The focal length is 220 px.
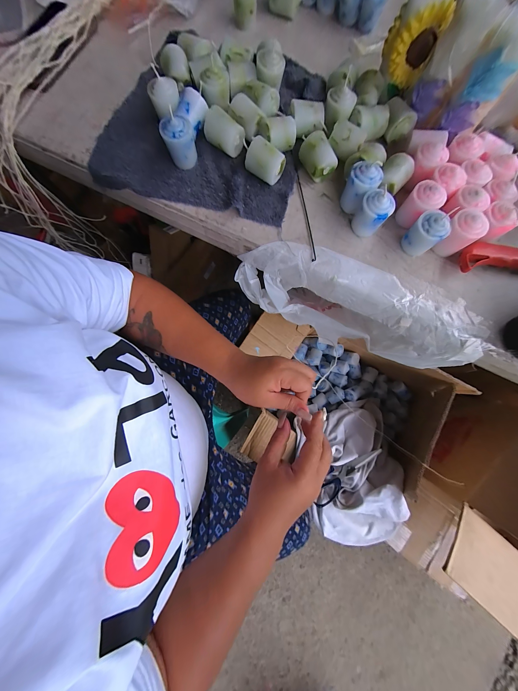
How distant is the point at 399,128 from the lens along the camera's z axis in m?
0.302

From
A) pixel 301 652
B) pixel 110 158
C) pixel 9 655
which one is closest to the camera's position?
pixel 9 655

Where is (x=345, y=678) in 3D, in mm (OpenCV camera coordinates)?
(329, 1274, 846)

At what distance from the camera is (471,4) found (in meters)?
0.230

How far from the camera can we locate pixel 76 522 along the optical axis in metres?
0.150

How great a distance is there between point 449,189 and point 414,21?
0.199m

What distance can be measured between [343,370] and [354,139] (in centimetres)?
48.1

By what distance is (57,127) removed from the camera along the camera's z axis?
0.322 metres

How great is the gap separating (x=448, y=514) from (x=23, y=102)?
49.92 inches

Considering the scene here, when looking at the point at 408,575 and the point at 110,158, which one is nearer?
the point at 110,158

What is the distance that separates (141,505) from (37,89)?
0.581m

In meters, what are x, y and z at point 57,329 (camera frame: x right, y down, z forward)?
(-0.149, -0.012, 0.163)

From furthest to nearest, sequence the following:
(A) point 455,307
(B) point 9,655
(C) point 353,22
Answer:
(C) point 353,22 → (A) point 455,307 → (B) point 9,655

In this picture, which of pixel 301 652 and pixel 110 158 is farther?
pixel 301 652

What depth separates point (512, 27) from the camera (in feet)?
0.718

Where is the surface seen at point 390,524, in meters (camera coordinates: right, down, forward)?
(0.278, 0.378, 0.466)

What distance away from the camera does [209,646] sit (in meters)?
0.220

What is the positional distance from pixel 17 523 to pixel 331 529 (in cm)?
55.2

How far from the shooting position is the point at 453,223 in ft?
0.839

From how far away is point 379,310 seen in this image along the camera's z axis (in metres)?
0.297

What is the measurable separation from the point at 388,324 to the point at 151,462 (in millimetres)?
329

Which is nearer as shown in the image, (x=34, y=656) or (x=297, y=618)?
(x=34, y=656)

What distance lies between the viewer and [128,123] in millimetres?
323
